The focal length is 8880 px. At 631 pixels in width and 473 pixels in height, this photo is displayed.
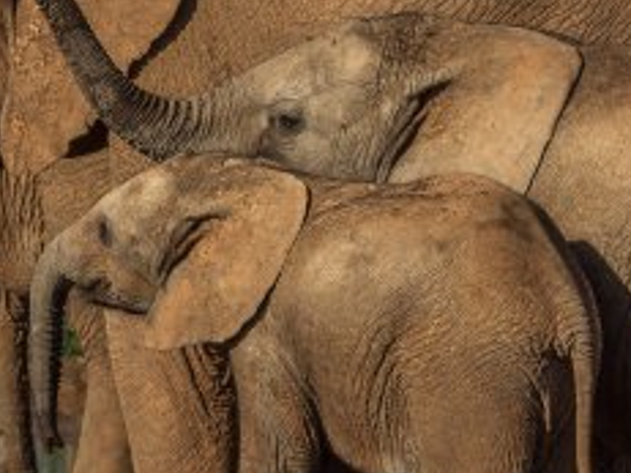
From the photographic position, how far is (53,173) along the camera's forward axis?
17.6 m

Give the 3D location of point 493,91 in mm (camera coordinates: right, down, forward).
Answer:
(310, -253, 15514)

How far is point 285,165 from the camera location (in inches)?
629

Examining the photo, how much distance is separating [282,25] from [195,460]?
96cm

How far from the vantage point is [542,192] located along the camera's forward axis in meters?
15.4

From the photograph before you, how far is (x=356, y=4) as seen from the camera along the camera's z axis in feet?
54.8

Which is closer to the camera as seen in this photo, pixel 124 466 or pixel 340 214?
pixel 340 214

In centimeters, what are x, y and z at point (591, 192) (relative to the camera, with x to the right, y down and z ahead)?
(48, -8, 1531)

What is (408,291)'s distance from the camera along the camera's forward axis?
15.0m

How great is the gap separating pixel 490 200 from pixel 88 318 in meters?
3.43

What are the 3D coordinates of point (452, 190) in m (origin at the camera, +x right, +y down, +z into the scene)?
(0.23, -0.08, 15.08)

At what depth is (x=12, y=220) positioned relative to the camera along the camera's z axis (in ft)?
61.5

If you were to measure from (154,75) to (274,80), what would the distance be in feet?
4.10

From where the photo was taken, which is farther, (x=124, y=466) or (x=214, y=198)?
(x=124, y=466)

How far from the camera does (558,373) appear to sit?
14925mm

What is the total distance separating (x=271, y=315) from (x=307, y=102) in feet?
2.04

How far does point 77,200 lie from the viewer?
57.6 ft

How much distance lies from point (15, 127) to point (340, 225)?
2541 millimetres

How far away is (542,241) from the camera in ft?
48.8

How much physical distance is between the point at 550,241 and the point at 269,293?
0.66 meters

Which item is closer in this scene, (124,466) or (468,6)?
(468,6)
